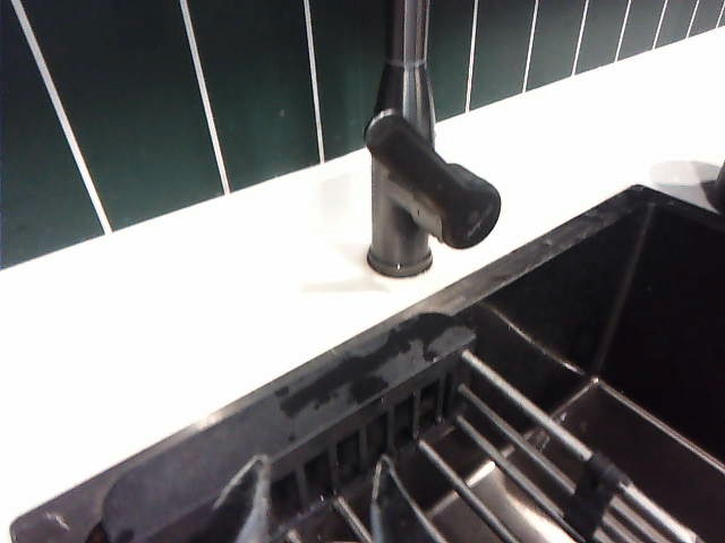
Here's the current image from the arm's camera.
Compared with the spot at (88, 105), is the spot at (330, 303) closer to the camera? (Y/N)
Answer: N.
Determine the distance from the spot at (330, 303) to the spot at (88, 105). (Unit: mm) Tell me briefly.
Answer: They're about 181 millimetres apart.
Please identify which of the spot at (483, 79) and the spot at (402, 507) is nearest the camera. Tell me briefly.
Answer: It's the spot at (402, 507).
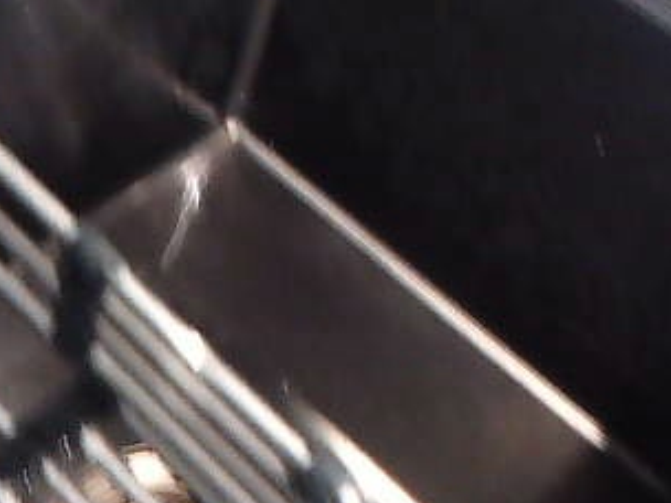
Compared with the spot at (206, 387), is the spot at (336, 217) closer to the camera? (Y/N)
Answer: N.
Determine the distance from the spot at (206, 387) to the spot at (650, 182). (Unit: mm) Tell me briefly.
Answer: They're about 246 millimetres apart.
Please identify which of the spot at (471, 418) and the spot at (650, 182) is nearest the camera. Tell me briefly.
Answer: It's the spot at (650, 182).
